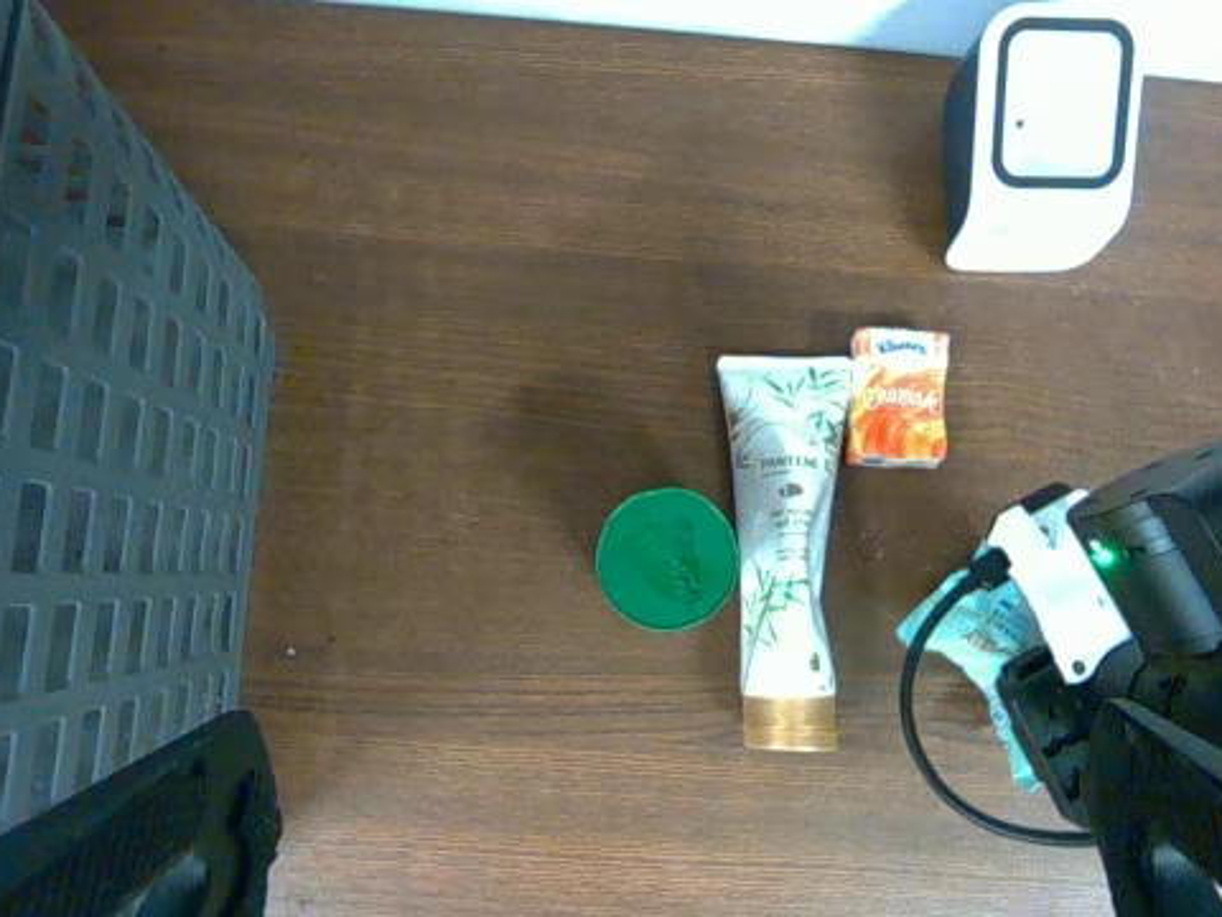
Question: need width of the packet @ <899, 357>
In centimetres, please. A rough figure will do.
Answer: 5 centimetres.

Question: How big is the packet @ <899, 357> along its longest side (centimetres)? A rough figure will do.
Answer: 8 centimetres.

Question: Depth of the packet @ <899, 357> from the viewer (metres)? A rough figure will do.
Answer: 0.46 metres.

